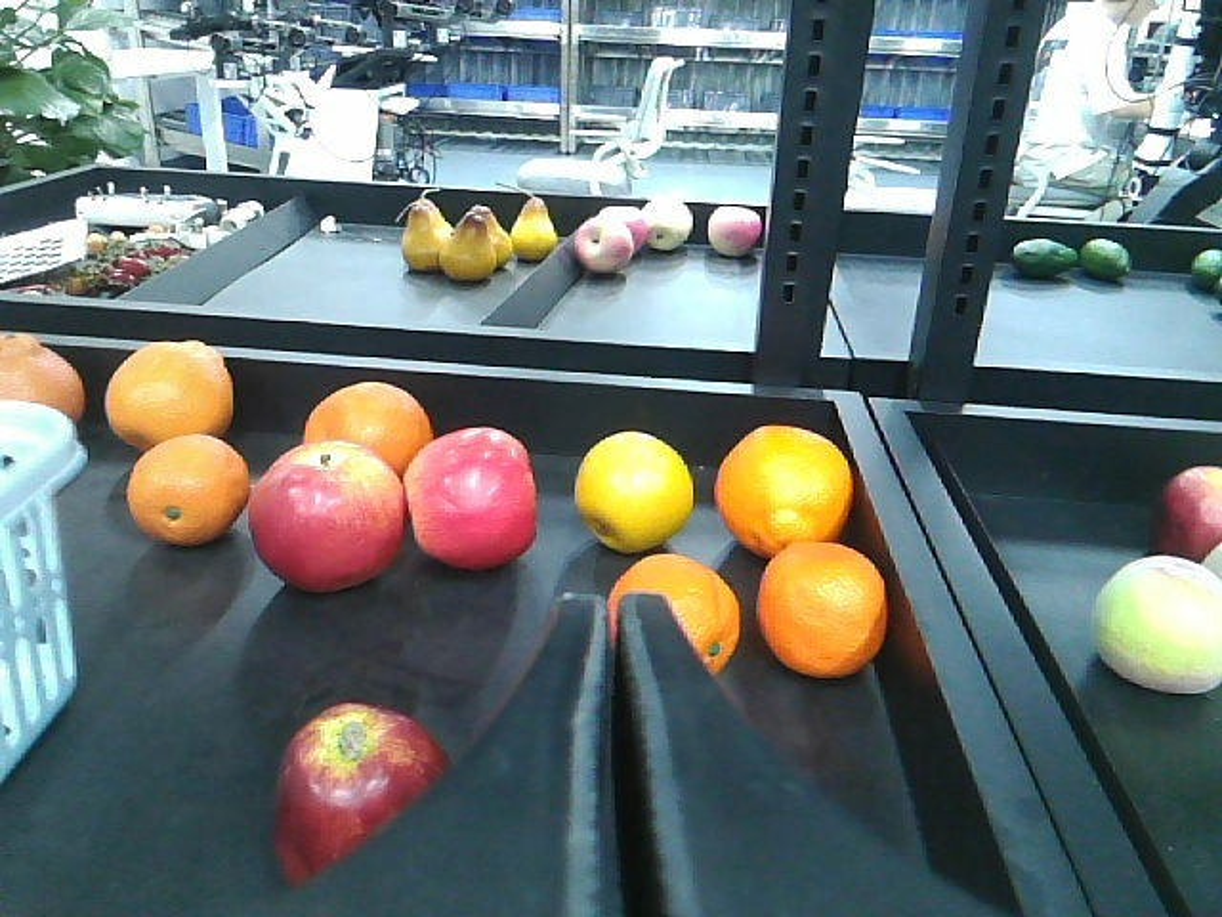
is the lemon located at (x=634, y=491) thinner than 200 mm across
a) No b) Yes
b)
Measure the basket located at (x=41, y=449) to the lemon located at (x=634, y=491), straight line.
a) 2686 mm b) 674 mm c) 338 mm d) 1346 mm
c)
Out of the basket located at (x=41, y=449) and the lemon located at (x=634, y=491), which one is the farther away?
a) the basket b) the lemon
b)
